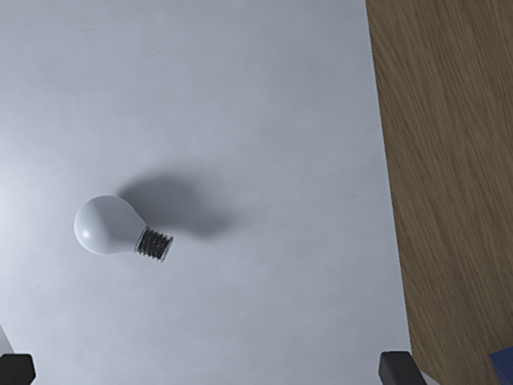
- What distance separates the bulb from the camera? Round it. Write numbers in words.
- thirty-two centimetres
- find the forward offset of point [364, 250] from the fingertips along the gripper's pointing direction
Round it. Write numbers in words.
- twenty-six centimetres
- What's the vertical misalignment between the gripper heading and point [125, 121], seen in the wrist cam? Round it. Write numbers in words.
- up two centimetres
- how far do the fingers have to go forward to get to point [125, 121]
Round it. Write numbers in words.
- twenty-seven centimetres
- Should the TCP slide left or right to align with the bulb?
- left
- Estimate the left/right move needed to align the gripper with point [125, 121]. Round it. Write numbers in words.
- left ten centimetres
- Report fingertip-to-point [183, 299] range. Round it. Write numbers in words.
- thirty-one centimetres
